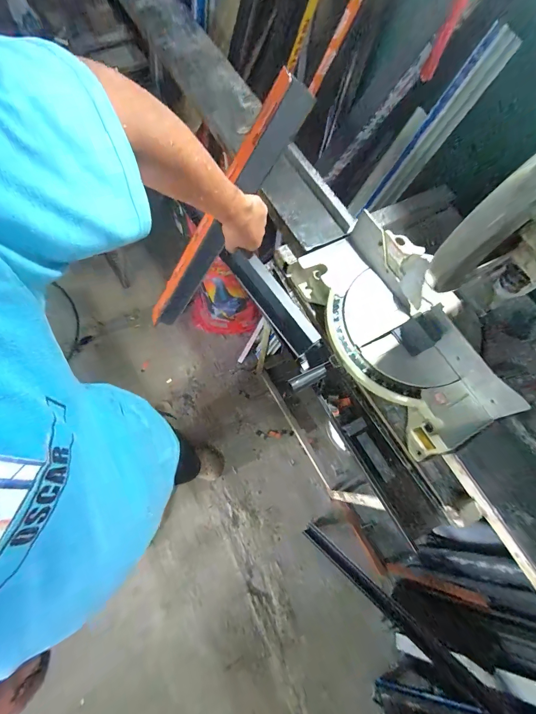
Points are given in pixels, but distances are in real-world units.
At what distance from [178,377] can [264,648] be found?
111.7cm

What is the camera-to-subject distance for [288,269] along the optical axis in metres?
0.705

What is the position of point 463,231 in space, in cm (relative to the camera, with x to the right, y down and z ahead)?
(20.7, -13.3, 33.7)

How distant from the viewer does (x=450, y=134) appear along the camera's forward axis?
2.538ft

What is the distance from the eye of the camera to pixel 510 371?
0.700m

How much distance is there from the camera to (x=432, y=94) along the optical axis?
72.2 centimetres

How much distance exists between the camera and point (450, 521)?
21.75 inches

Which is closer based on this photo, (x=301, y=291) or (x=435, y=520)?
(x=435, y=520)

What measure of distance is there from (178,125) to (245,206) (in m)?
0.167

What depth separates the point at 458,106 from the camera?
699 millimetres

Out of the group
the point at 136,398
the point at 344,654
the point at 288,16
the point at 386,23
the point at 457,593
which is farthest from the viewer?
the point at 344,654

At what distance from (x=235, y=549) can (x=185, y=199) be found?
127.5 cm

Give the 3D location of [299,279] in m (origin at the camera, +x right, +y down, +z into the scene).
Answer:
(0.070, -0.174, 0.705)

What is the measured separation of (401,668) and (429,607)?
244 millimetres

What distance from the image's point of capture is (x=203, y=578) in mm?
1205

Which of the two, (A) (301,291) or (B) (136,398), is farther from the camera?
(A) (301,291)

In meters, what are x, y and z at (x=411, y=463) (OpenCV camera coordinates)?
(0.269, 0.200, 0.592)

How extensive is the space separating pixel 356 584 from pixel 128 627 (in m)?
0.878

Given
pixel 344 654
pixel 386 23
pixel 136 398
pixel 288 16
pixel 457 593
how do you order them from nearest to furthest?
pixel 136 398, pixel 386 23, pixel 288 16, pixel 457 593, pixel 344 654

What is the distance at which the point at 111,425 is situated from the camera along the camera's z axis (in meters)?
0.398

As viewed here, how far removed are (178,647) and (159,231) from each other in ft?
5.388

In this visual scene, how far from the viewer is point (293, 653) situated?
114.4 centimetres
